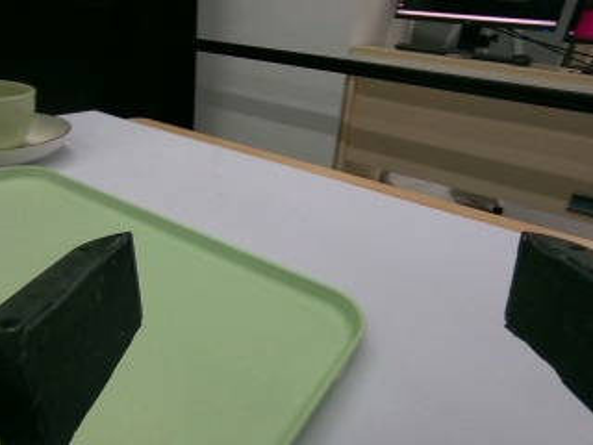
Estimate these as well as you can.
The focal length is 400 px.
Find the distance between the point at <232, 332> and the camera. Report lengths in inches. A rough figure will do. 9 in
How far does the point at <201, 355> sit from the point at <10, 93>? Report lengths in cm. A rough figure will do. 45 cm
